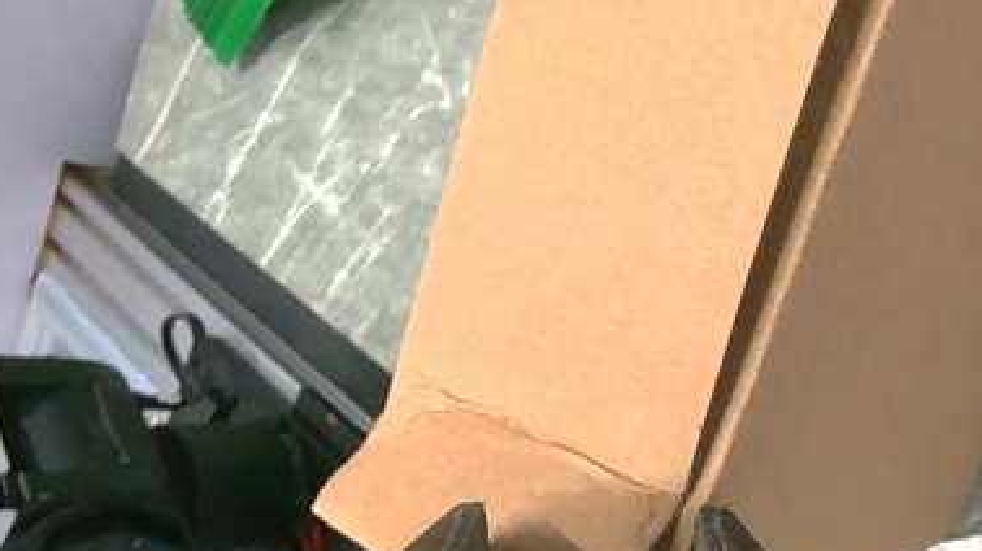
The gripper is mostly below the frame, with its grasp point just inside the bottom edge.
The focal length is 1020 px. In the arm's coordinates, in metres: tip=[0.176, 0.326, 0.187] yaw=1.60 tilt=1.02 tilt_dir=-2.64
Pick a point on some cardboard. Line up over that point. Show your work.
Cardboard: pixel (819, 42)
Spot straight below the gripper: (591, 534)
Error right in the image: about 0.034 m
Error up in the image: about 0.066 m
Image right, in the arm's axes = (cos(yaw), sin(yaw)) = (cos(1.60), sin(1.60)) = (-0.029, 1.000)
Image up, in the arm's axes = (-sin(yaw), cos(yaw)) = (-1.000, -0.029)
Move = error right * image right + error up * image up = 0.034 * (-0.029, 1.000) + 0.066 * (-1.000, -0.029) = (-0.067, 0.032) m
Target = tip + move = (0.176, 0.326) + (-0.067, 0.032) = (0.109, 0.358) m
Distance to move = sqrt((-0.067)^2 + 0.032^2) = 0.074 m
Lined up to begin with (within 0.02 m)? 0.074 >= 0.02, so no
